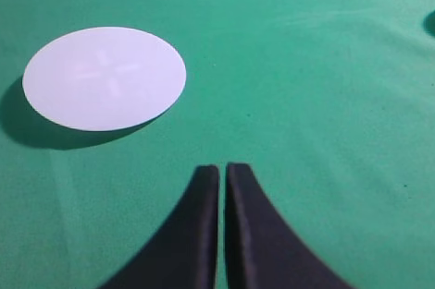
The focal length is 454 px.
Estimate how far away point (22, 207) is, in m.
0.262
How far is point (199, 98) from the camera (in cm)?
32.5
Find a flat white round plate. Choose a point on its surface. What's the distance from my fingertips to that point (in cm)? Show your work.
Where the fingertips would meet: pixel (224, 199), depth ≈ 12.0 cm
Flat white round plate: pixel (105, 78), depth ≈ 33.6 cm
Forward = object depth - fingertip depth = 33.6 - 12.0 = 21.6 cm
Right of the fingertips ≈ -8.4 cm
Down from the fingertips ≈ -3.3 cm
Total distance = √(forward² + right² + down²) = √(21.6² + (-8.4)² + (-3.3)²) = 23.4 cm
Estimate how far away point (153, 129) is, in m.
0.304
